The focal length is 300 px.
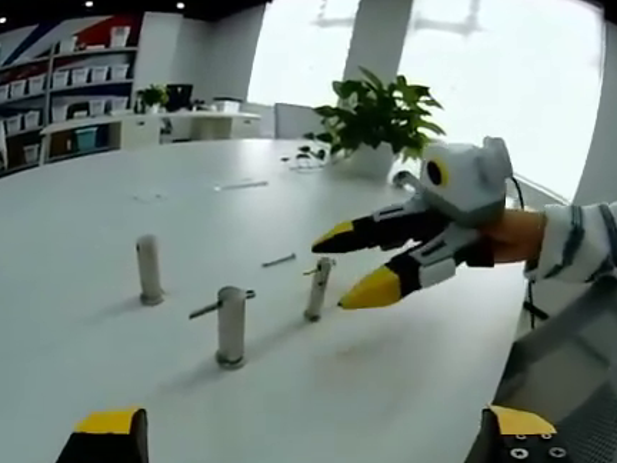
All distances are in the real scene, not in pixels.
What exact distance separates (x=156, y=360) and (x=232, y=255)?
0.601 ft

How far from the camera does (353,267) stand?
1.284 feet

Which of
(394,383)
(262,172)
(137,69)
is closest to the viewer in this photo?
(394,383)

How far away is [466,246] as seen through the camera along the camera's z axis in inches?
9.24

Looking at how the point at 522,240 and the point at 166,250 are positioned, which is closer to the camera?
the point at 522,240

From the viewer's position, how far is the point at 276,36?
3624 millimetres

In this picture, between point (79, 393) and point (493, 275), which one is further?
point (493, 275)

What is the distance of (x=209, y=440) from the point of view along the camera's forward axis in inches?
5.91

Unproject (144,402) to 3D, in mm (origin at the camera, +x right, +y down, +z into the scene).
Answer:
(-116, 114, 163)

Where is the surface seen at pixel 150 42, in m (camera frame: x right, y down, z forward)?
(-2.695, -3.463, 4.013)

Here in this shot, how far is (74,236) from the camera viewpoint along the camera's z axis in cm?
34.2

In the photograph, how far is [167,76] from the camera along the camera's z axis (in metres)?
4.560

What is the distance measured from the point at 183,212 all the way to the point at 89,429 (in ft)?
1.426

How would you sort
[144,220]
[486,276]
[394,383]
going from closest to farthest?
[394,383] < [144,220] < [486,276]

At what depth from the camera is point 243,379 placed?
0.667 feet

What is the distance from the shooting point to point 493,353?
27.3cm

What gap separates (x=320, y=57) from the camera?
319.8cm

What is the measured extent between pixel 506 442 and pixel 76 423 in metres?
0.242

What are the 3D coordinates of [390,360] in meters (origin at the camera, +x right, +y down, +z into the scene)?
(0.075, 0.114, 0.246)

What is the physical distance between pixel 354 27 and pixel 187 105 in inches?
85.87

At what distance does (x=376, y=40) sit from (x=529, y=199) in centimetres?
202.2

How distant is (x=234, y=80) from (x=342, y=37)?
212.7cm
